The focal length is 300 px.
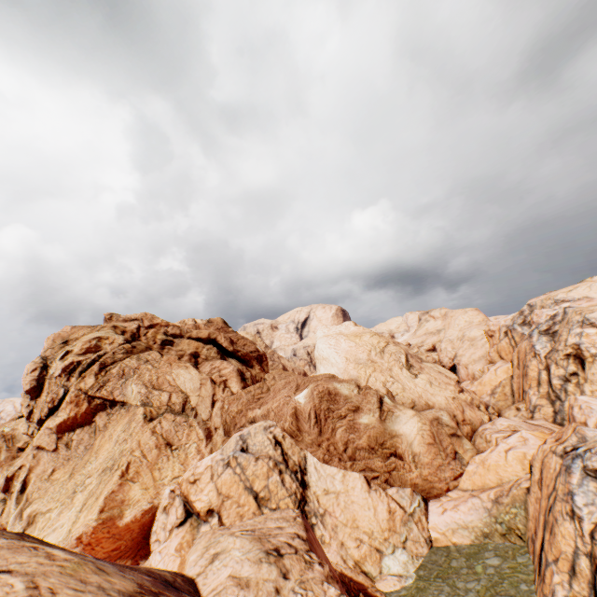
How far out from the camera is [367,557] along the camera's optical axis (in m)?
21.5

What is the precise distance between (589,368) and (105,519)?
46.6 metres

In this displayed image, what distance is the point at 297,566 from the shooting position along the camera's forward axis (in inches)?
271

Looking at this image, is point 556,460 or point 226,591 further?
point 556,460

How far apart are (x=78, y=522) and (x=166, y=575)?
1047 inches

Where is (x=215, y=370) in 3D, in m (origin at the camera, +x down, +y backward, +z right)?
(9.90, -40.88, -11.30)

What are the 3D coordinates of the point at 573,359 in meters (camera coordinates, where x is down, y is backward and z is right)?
(6.44, -31.48, 28.98)

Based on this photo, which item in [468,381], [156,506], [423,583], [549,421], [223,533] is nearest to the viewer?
[223,533]

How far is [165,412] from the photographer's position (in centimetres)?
3250

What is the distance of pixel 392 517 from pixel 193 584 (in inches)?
889

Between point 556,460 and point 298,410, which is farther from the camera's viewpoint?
point 298,410

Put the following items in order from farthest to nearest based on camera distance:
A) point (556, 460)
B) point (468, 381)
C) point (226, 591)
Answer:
point (468, 381)
point (556, 460)
point (226, 591)

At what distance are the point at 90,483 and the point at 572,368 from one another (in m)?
48.7

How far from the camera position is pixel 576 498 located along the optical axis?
14.7 meters

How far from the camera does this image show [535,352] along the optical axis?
3656 centimetres

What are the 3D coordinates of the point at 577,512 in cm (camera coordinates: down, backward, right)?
(1032, -1438, 1346)

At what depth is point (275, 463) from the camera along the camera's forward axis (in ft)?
84.8

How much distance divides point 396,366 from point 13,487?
4065 cm

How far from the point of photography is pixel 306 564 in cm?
700

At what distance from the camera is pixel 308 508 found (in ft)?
78.8

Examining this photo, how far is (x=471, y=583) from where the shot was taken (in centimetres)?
1798

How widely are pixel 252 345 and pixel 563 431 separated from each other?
1695 inches
